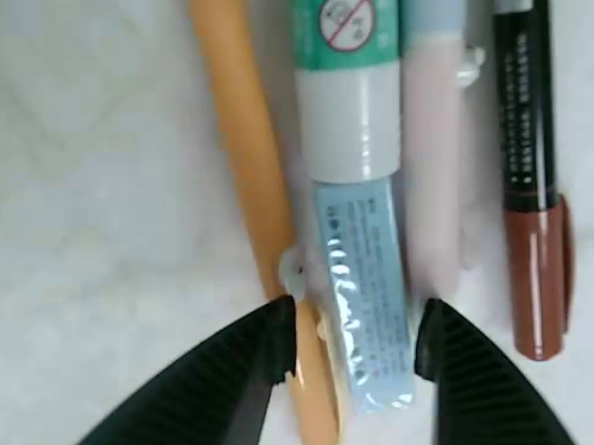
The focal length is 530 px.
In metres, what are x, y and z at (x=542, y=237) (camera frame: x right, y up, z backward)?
(0.066, -0.004, -0.142)

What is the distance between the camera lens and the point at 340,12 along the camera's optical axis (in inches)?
4.64

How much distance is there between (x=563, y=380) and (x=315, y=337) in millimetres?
85

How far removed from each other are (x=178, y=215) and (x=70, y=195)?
0.029 metres

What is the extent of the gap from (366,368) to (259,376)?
0.050 meters

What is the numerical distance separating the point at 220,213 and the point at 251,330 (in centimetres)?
4.4

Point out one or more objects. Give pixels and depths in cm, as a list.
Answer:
- orange pen (241,120): 13.6 cm
- pink pen (434,156): 13.5 cm
- green-and-white plastic tube (343,59): 12.1 cm
- green-and-white pen (343,120): 12.6 cm

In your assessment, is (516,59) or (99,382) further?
(99,382)

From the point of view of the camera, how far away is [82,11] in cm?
13.1

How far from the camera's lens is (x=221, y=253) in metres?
0.158

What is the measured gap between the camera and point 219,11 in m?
0.127

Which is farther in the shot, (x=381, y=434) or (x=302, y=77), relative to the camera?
(x=381, y=434)

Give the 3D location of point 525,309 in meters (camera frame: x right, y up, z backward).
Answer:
(0.066, -0.025, -0.152)

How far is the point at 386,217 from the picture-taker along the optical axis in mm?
137

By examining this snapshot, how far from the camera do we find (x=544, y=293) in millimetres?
148

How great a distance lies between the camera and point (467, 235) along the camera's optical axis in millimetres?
156

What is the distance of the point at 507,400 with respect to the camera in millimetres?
94
